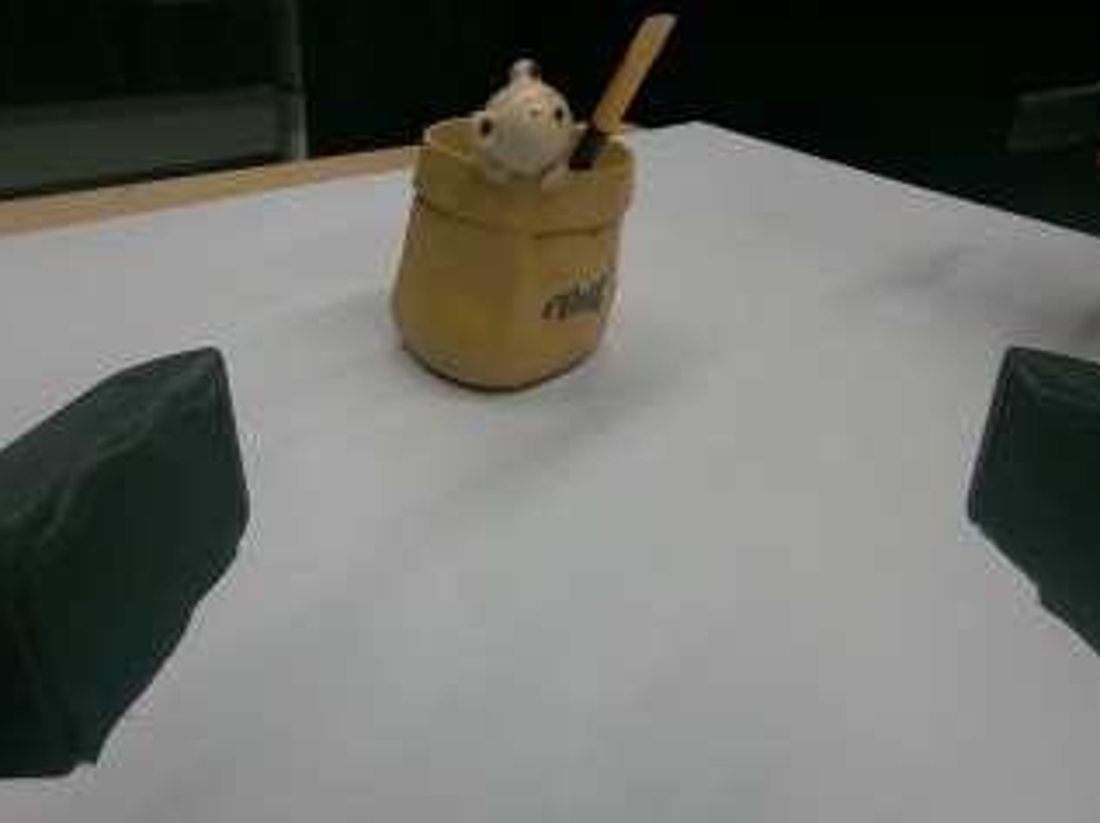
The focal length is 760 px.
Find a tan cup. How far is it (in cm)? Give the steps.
Position in the image: (508, 276)
Opposite edges: (408, 241), (617, 275)
Span in the image = √((617 - 408)² + (275 - 241)²) = 212 px
Actual span ≈ 7.5 cm
Depth = focal length · actual span / span in the image = 760 · 7.5 / 212 = 26.9 cm
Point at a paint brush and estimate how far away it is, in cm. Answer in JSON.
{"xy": [602, 126], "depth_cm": 22.6}
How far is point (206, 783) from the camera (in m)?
0.144
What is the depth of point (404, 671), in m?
0.170
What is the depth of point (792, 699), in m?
0.176
